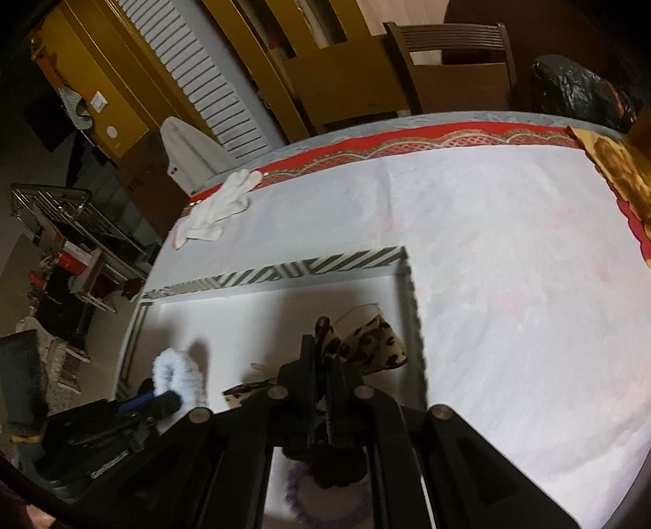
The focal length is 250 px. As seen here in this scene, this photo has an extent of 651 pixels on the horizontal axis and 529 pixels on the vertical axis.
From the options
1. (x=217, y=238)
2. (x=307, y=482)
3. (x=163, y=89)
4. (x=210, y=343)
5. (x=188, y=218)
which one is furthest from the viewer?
(x=163, y=89)

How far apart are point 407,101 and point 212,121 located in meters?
0.729

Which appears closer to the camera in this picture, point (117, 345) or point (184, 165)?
point (184, 165)

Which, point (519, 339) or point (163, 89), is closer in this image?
point (519, 339)

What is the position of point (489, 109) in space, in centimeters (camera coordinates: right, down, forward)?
(50.5, -48.1, 53.5)

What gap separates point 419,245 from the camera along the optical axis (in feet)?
0.708

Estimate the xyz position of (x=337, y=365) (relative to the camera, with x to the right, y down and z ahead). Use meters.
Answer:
(0.005, 0.041, 0.096)

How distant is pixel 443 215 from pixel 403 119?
0.239 metres

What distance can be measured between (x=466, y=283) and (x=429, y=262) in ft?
0.123

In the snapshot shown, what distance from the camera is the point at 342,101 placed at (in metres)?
0.690

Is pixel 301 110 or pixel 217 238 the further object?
pixel 301 110

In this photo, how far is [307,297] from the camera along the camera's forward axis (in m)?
0.222

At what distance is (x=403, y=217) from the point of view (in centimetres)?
24.0

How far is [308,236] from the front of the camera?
0.272 m

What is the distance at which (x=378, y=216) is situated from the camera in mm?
252

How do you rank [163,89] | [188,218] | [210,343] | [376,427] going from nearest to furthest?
[376,427], [210,343], [188,218], [163,89]

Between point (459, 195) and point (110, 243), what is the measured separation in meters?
2.445

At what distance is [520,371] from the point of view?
125mm

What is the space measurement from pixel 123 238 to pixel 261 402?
2396 millimetres

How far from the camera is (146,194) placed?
2.738ft

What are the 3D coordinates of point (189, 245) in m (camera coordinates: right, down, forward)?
(-0.219, -0.034, 0.363)

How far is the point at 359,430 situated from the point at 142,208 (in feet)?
3.880

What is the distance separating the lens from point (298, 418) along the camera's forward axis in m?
0.070
